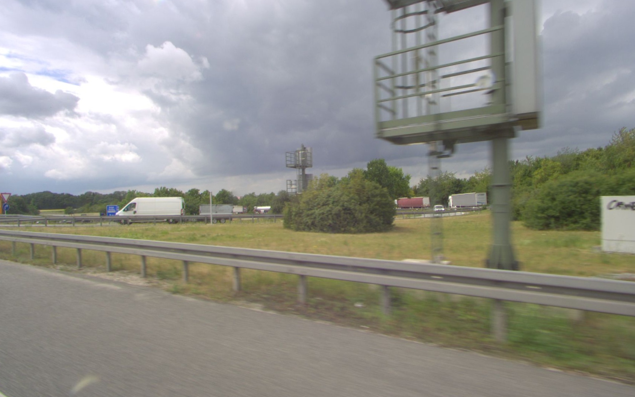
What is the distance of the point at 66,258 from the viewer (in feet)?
32.5

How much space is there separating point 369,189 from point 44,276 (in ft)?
57.7

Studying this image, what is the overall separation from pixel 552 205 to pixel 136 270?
2169 centimetres

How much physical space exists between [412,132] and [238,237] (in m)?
12.6

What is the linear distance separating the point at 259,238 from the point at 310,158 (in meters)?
17.2

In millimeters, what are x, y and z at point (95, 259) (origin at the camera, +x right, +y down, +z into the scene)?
(-5867, 1538, 9788)

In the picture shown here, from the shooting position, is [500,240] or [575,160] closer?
[500,240]

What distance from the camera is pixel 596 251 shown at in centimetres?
1187

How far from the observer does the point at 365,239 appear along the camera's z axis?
649 inches

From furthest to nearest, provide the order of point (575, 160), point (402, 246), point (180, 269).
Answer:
point (575, 160), point (402, 246), point (180, 269)

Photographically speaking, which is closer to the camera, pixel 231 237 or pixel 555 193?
pixel 231 237

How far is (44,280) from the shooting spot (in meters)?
7.29

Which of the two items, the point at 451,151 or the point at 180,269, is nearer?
the point at 451,151

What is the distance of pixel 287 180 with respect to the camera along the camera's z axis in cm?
3126

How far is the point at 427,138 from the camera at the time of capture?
6116 millimetres

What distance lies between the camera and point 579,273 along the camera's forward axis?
8.19 meters

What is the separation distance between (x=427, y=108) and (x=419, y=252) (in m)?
6.61

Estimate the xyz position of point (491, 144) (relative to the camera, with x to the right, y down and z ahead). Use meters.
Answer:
(2.63, -0.78, 5.54)

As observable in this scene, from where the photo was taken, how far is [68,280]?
23.7 ft

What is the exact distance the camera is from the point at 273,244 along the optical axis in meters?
14.1

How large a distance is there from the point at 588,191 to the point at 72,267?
80.5ft

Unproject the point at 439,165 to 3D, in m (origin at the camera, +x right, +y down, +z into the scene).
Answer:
(2.24, -0.58, 6.73)

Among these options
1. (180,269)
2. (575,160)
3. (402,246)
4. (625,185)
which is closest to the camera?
(180,269)
